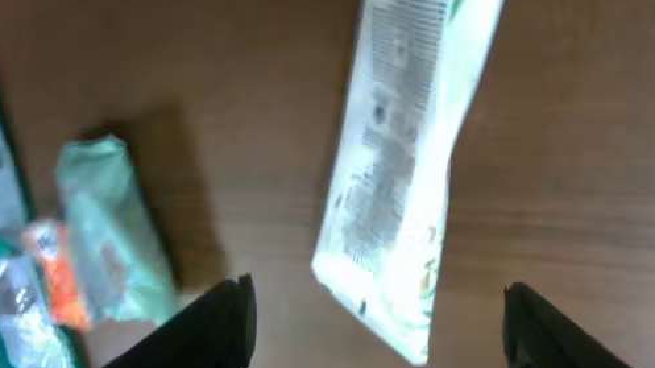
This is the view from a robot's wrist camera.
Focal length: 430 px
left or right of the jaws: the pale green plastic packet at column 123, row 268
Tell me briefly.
Should be left.

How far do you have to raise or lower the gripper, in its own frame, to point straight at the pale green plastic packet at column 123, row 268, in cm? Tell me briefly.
It's 9.4cm down.

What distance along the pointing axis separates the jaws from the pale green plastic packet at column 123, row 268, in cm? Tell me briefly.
About 12.2cm.

